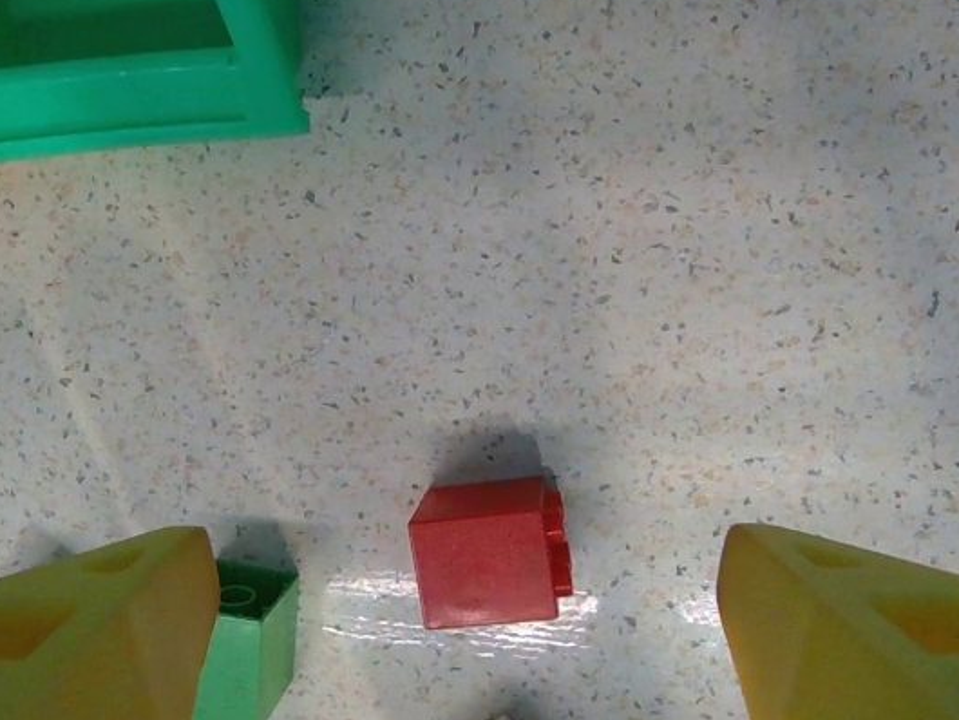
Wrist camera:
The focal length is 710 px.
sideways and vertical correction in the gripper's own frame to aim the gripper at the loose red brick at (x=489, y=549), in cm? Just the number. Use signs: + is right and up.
0.8, -7.7
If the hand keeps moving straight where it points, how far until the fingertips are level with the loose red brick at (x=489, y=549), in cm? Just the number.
7.8
